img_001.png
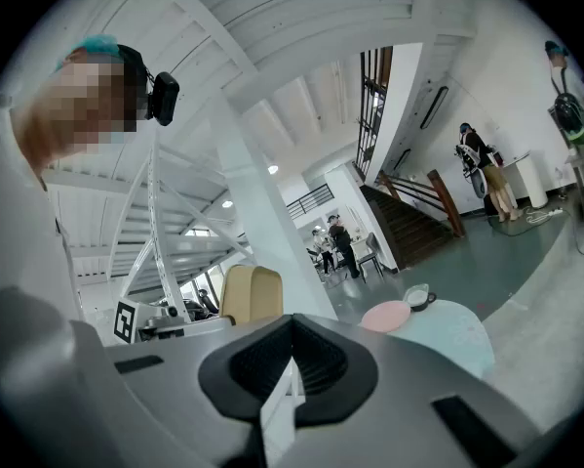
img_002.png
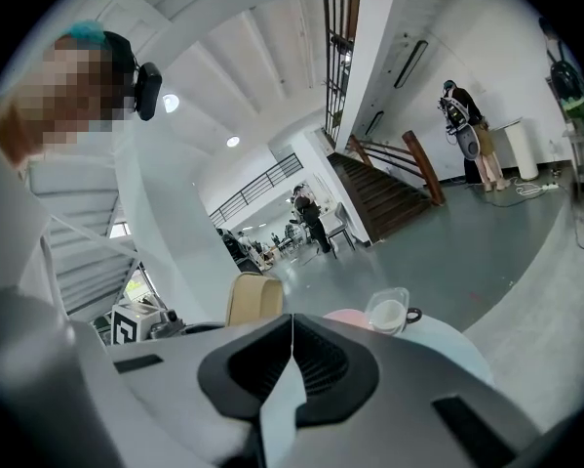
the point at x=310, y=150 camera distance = 215 centimeters
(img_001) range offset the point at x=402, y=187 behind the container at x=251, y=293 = 356 centimeters
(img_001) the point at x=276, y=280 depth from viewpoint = 26 centimeters
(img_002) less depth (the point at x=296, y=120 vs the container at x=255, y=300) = The container at x=255, y=300
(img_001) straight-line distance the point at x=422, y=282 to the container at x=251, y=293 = 215 centimeters
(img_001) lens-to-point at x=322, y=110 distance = 493 centimeters
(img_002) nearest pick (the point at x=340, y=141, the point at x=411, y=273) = The point at x=411, y=273
